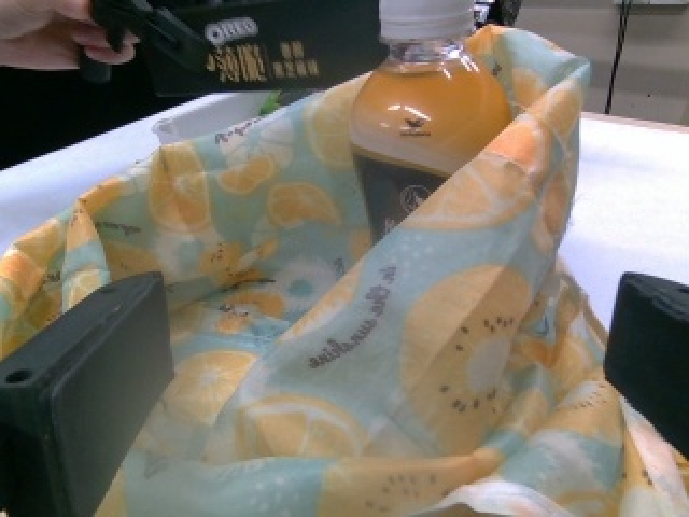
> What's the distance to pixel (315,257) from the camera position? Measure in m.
0.268 metres, roughly.
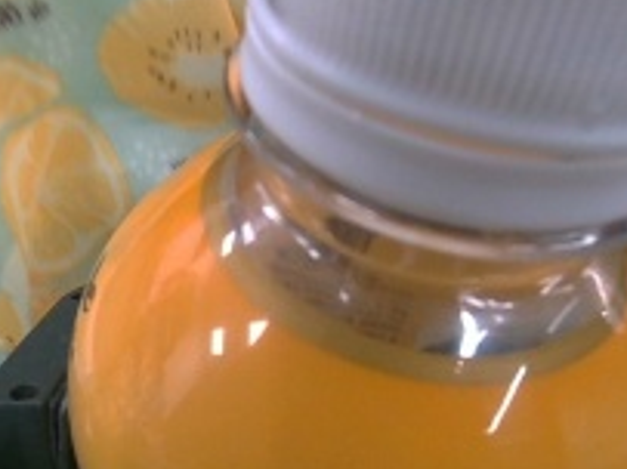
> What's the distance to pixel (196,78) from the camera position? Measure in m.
0.152 metres, roughly.
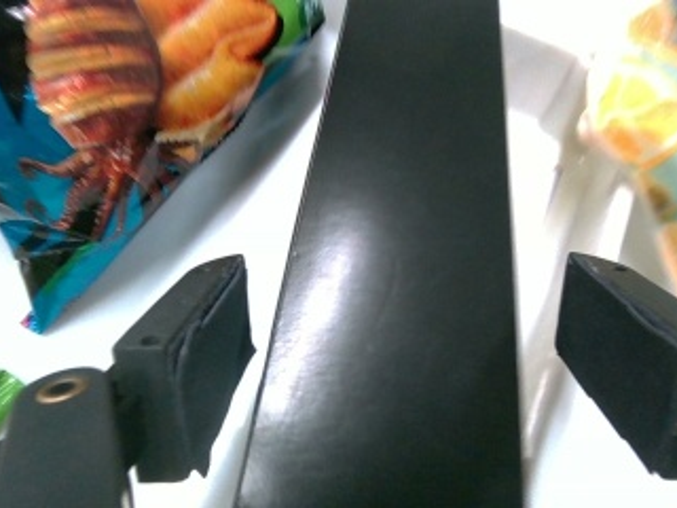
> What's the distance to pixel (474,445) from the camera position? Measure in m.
0.066 metres, roughly.
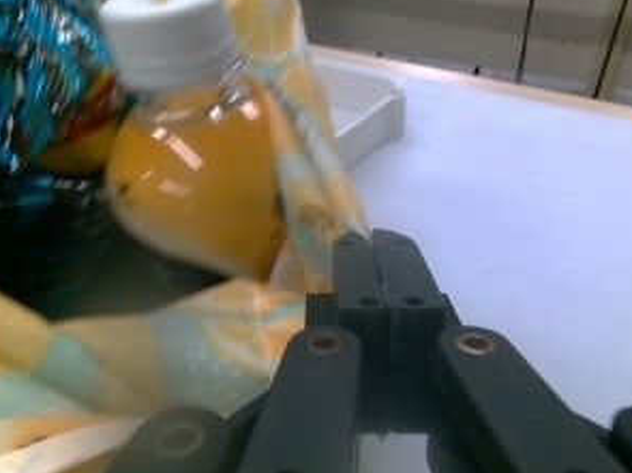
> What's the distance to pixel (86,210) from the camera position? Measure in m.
0.162 metres, roughly.
